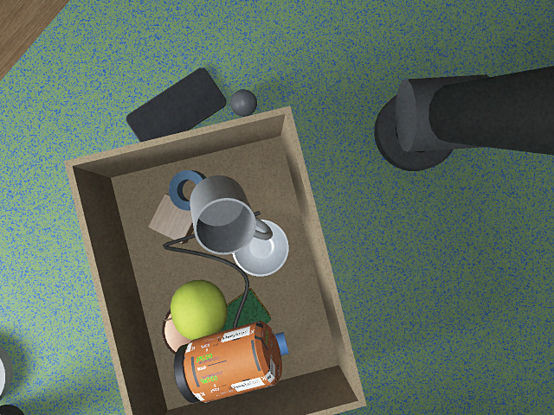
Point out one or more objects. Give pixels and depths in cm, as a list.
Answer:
- ball (243, 103): 79.4 cm
- block (171, 220): 76.7 cm
- bowl (264, 252): 82.2 cm

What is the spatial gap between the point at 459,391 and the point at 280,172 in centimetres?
45.9

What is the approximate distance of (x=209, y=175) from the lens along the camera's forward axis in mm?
828

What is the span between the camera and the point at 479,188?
843 millimetres

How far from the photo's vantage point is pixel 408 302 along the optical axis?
834 mm

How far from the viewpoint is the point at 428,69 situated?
847 mm

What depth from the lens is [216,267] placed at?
823mm

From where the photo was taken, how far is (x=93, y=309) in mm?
819

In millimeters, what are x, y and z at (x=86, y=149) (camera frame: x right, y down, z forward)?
(-307, -95, 827)

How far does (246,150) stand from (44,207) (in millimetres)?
336

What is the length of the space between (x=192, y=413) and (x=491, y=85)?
0.61m

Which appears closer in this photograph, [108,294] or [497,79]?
[497,79]

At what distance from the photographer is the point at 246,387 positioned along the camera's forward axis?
2.053 feet

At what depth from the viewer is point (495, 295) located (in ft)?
2.75

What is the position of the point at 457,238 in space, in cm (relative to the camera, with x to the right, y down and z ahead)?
(29.6, 5.0, 83.9)

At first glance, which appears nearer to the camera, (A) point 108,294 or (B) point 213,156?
(A) point 108,294

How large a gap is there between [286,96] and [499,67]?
0.36 meters
